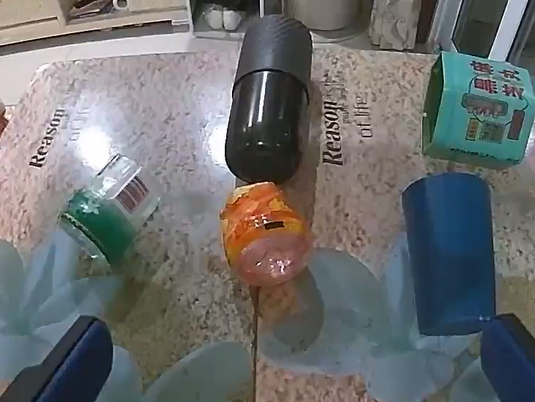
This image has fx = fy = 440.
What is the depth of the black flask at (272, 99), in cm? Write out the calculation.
Physical size ≈ 7.1 cm
Edges: (231, 94), (307, 104)
Apparent size = √((307 − 231)² + (104 − 94)²) = 77 px
Depth = focal length × physical size ÷ apparent size = 440 × 7.1 ÷ 77 = 40.6 cm
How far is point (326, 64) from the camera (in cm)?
52.5
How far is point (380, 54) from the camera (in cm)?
54.0
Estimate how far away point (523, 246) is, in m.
0.384
